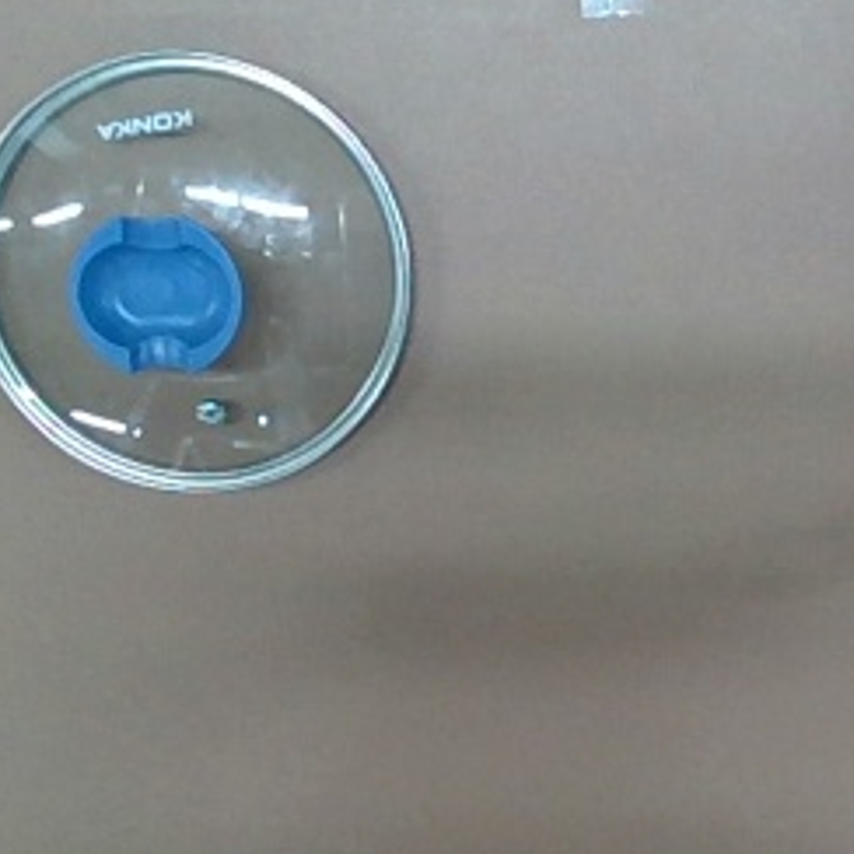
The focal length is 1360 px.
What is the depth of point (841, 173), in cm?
52.3
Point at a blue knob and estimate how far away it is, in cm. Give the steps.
Position in the image: (152, 278)
Edge pixels: (71, 295), (243, 295)
Apparent size = 243 − 71 = 172 px
Real size ≈ 5.9 cm
Distance from the camera = focal length × real size / apparent size = 1360 × 5.9 / 172 = 46.7 cm
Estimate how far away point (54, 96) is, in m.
0.50
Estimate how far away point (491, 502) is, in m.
0.55
